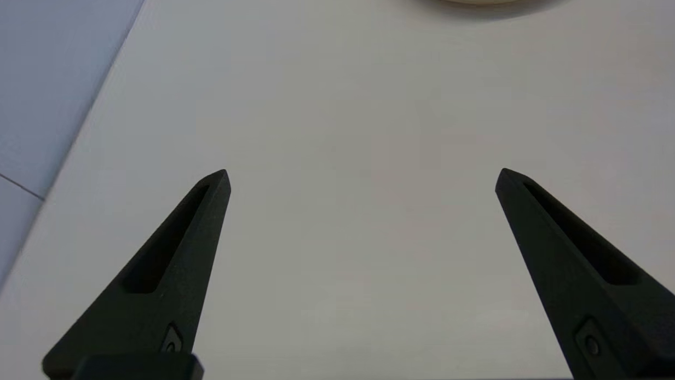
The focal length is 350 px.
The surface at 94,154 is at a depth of 14 inches.
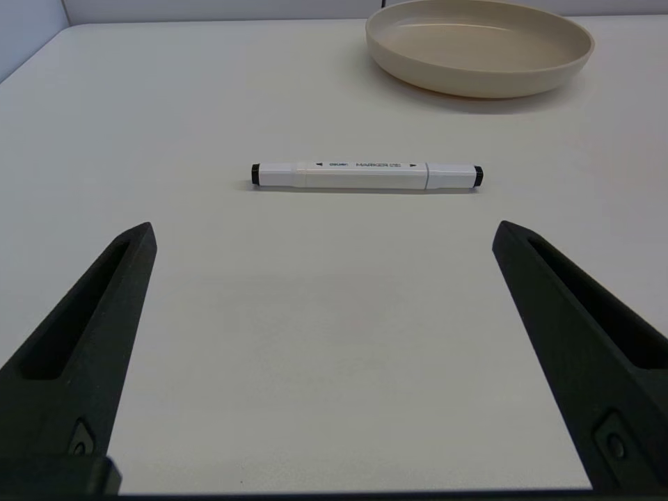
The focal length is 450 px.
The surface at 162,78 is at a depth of 17 inches.
